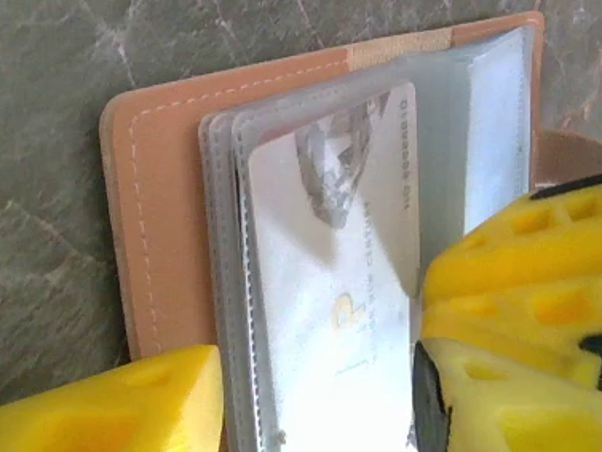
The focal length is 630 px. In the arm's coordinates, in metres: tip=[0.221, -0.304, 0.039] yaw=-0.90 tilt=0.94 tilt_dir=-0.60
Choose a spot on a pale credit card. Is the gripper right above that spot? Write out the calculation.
Pale credit card: pixel (334, 182)
Where the gripper would land: (234, 337)
Offset right in the image ≈ 0.025 m
Offset up in the image ≈ 0.021 m
Image right, in the arm's axes = (cos(yaw), sin(yaw)) = (cos(-0.90), sin(-0.90)) = (0.622, -0.783)
Image up, in the arm's axes = (-sin(yaw), cos(yaw)) = (0.783, 0.622)
Move = offset right × image right + offset up × image up = 0.025 × (0.622, -0.783) + 0.021 × (0.783, 0.622) = (0.032, -0.007) m
Goal = tip + move = (0.221, -0.304) + (0.032, -0.007) = (0.253, -0.311) m
Distance to move = √(0.032² + (-0.007)²) = 0.033 m
Lined up (within 0.02 m)? 0.033 ≥ 0.02, so no
